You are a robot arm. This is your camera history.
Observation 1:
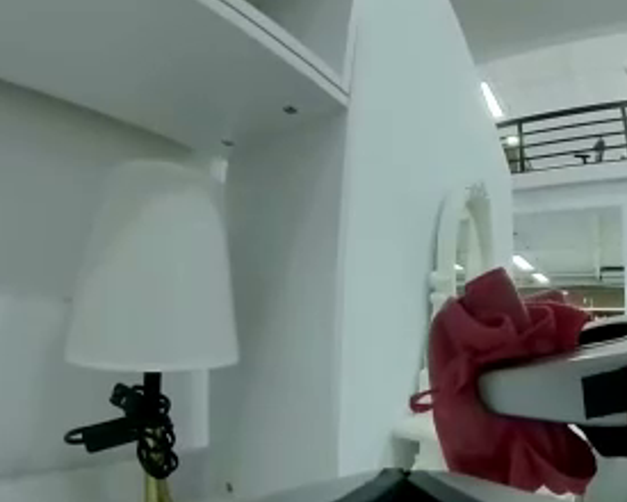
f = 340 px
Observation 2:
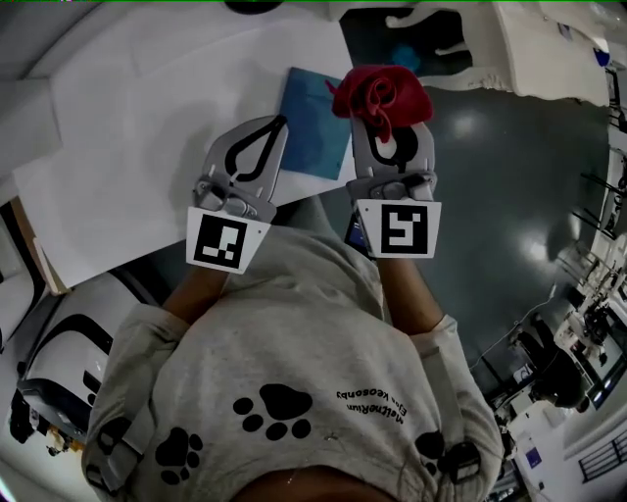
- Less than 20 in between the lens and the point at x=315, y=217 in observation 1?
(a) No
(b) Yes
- (b) Yes
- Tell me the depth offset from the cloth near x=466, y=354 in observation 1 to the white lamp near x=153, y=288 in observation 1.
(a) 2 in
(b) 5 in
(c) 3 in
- (b) 5 in
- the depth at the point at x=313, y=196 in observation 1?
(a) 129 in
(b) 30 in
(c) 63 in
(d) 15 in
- (d) 15 in
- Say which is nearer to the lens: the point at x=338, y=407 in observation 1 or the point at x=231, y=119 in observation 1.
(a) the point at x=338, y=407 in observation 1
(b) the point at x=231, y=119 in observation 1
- (a) the point at x=338, y=407 in observation 1
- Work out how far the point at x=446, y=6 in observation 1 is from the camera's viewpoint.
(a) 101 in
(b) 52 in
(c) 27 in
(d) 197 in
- (b) 52 in
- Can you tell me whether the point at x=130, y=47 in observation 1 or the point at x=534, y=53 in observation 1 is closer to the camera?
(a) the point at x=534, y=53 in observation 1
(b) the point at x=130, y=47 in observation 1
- (b) the point at x=130, y=47 in observation 1
